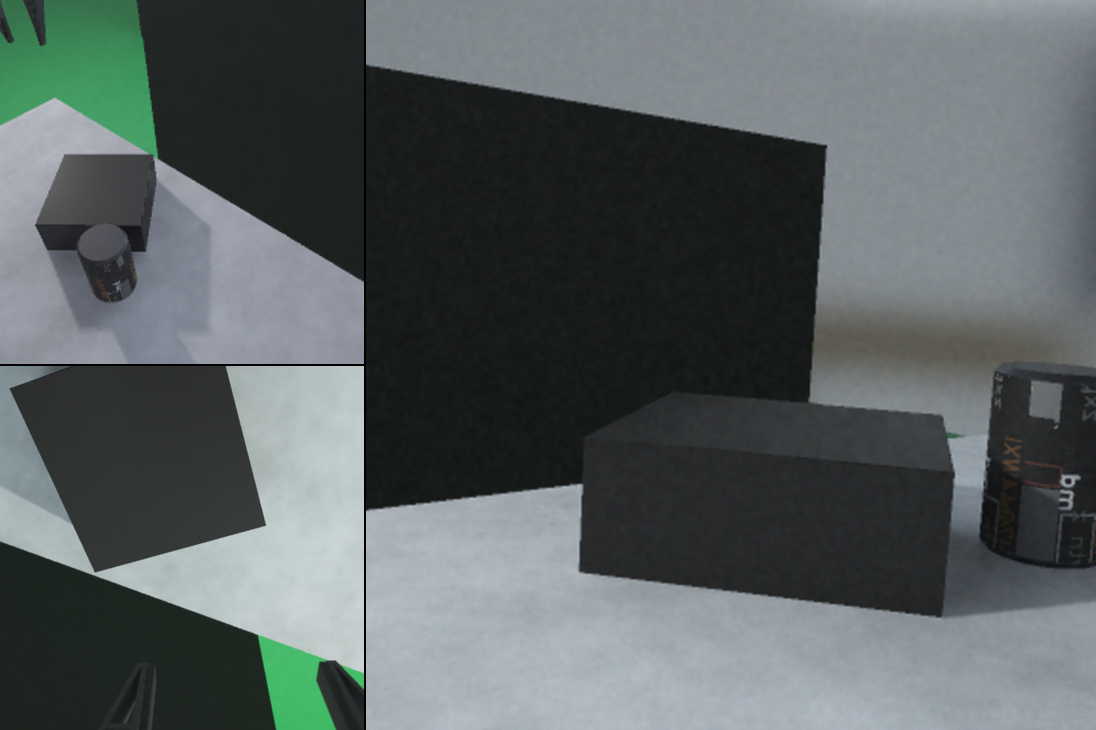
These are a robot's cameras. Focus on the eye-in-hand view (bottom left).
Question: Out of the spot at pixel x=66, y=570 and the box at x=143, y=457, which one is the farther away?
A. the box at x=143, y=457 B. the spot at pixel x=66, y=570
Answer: B

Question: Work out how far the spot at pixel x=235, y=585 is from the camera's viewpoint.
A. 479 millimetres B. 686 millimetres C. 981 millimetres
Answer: A

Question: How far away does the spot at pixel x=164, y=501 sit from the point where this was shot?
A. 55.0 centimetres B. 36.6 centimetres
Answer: B

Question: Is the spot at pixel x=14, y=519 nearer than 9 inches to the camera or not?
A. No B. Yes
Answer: A

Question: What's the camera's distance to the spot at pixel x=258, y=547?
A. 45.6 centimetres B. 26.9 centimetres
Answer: A

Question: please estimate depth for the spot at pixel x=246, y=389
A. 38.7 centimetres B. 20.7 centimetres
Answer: A

